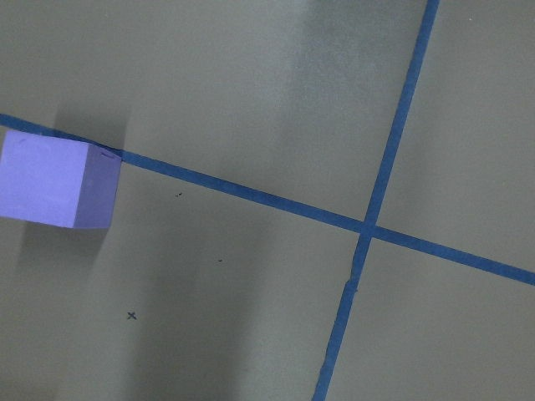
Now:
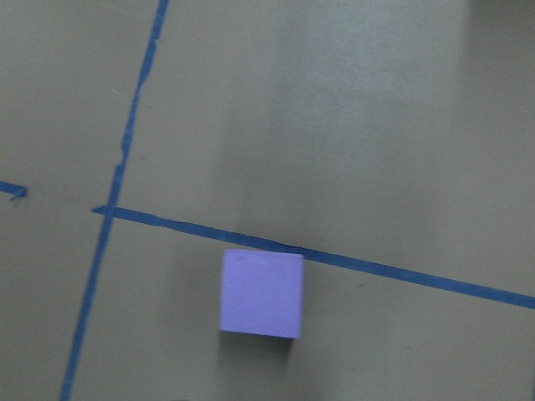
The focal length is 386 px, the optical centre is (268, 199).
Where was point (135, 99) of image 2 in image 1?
out of view
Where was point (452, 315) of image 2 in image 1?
[218, 217]
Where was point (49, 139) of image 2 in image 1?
out of view
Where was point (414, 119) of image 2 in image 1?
[211, 11]
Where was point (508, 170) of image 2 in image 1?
[298, 75]
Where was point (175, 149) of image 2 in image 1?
out of view
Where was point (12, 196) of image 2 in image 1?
out of view
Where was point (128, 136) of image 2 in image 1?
out of view
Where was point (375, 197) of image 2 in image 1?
[158, 89]
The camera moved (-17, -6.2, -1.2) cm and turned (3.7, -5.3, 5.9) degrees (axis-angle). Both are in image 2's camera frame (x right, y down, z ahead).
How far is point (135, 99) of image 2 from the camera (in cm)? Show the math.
Match in image 1: out of view, so can't triangulate
Depth by eye ≈ 39.2 cm
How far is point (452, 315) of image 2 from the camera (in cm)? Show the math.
Match in image 1: (218, 217)
Lens distortion: small
Without the rotation = (218, 217) rotated by (-3.7, 5.3, -5.9) degrees = (257, 245)
Disparity in x = 257 − 452 = -195 px
Pixels from centre = 257 − 268 = -11 px
Depth = (focal length × move right − pixels from centre × move ahead) / disparity = (386 × (-17) − (-11) × (-1.2)) / (-195) = (-6562 − 13.2) / (-195) = -6575.2 / (-195) = 33.7 cm
